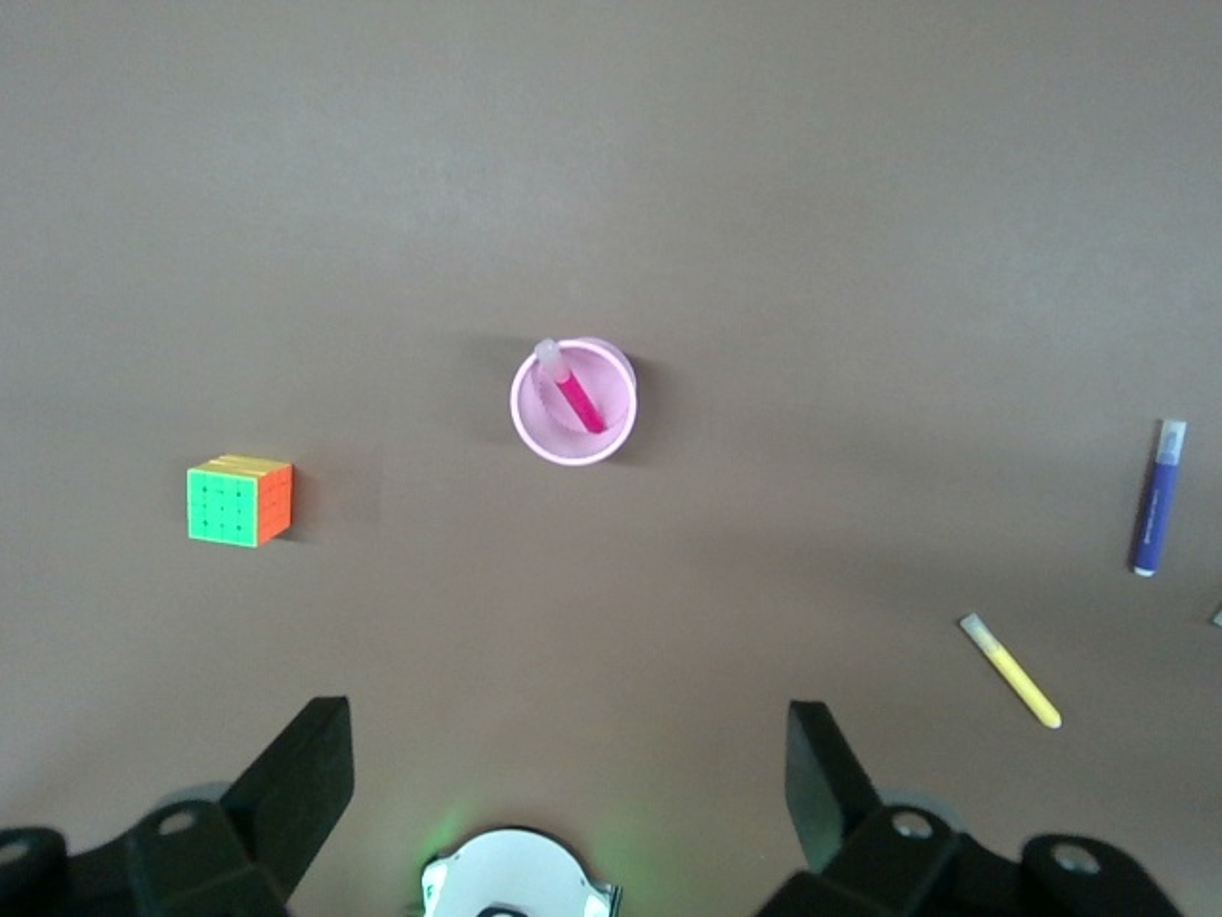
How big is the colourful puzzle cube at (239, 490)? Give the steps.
Actual size ~ 8.0 cm
Opposite edges: (239, 455), (239, 545)
Size in the image = 545 - 455 = 90 px
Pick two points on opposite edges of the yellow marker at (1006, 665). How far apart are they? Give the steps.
Actual size ~ 13.3 cm
Opposite edges: (965, 617), (1058, 727)
Size in the image = sqrt((1058 - 965)**2 + (727 - 617)**2) = 144 px
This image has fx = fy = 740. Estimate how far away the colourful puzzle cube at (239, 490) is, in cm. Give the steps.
Distance from the camera = focal length * actual size / size in the image = 740 * 8.0 / 90 = 65.8 cm
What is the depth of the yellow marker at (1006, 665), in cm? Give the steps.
Distance from the camera = focal length * actual size / size in the image = 740 * 13.3 / 144 = 68.3 cm
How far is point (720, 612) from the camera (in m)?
0.660
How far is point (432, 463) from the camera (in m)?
0.646
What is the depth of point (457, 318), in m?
0.617
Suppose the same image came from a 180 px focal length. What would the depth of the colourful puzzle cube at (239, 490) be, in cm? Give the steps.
Distance from the camera = focal length * actual size / size in the image = 180 * 8.0 / 90 = 16.0 cm
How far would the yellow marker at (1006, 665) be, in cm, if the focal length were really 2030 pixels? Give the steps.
Distance from the camera = focal length * actual size / size in the image = 2030 * 13.3 / 144 = 187.5 cm
